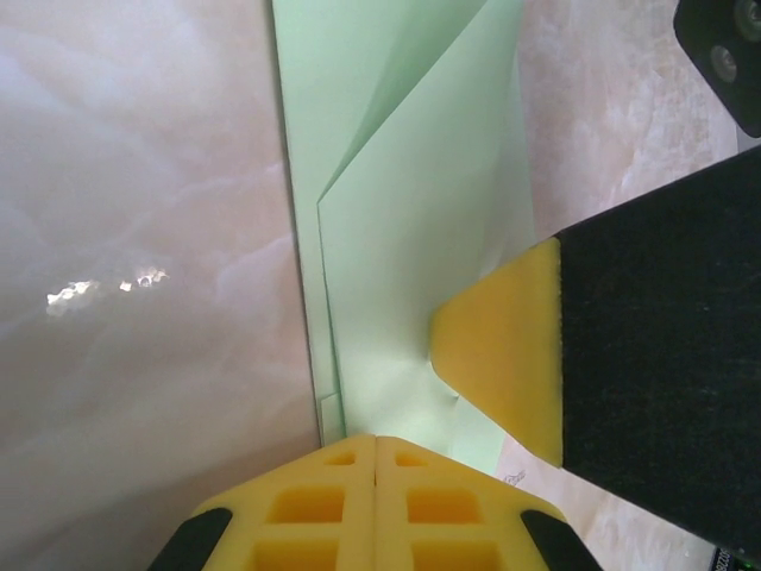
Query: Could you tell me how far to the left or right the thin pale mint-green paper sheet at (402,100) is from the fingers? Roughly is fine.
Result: right by 6 mm
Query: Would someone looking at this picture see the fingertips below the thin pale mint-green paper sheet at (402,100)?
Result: yes
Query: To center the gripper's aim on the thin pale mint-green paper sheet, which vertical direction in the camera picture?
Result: up
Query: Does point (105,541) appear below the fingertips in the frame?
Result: yes
